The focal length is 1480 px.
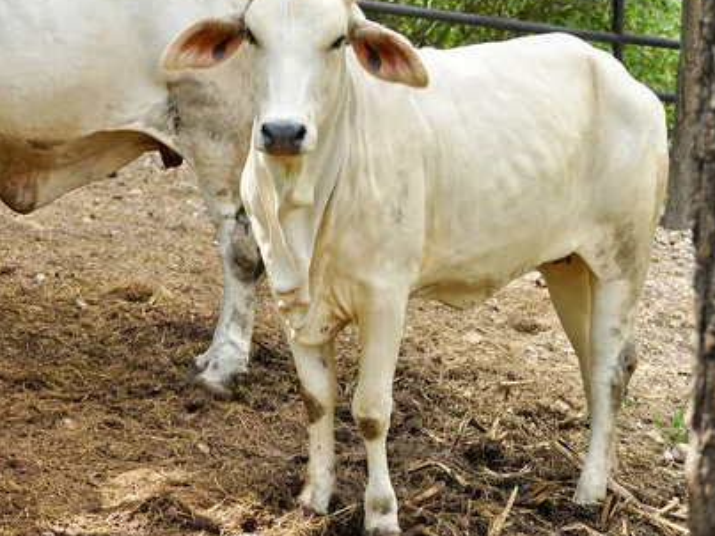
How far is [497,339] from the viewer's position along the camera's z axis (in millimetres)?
7784

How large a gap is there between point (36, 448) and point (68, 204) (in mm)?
3344

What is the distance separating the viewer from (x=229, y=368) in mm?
6408

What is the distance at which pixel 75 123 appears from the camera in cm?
638

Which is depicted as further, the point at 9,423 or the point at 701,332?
the point at 9,423

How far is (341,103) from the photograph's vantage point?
193 inches

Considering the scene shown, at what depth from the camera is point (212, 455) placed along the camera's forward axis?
5.79 metres

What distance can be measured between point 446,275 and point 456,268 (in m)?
0.05

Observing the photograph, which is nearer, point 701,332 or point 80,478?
point 701,332

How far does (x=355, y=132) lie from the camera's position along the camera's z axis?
16.4 ft

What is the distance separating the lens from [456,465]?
5883mm

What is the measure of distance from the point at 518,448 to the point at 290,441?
0.97 metres

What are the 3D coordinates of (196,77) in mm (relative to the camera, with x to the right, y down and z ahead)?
(-679, -802, 6236)

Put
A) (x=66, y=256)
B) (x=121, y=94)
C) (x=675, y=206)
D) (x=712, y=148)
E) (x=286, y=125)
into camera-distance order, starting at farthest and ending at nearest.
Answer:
(x=675, y=206) → (x=66, y=256) → (x=121, y=94) → (x=286, y=125) → (x=712, y=148)

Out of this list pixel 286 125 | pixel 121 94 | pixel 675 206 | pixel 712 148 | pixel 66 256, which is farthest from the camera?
pixel 675 206

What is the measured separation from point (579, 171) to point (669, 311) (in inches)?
128

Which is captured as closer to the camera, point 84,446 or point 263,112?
point 263,112

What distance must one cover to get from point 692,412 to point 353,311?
2.10 m

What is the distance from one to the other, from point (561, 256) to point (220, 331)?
159 centimetres

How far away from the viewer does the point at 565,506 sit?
562 cm

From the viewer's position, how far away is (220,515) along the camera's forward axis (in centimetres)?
517

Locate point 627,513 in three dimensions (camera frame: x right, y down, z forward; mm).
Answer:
(1018, 928, 5596)

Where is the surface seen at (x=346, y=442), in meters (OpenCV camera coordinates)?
(-0.04, 0.71, 6.06)
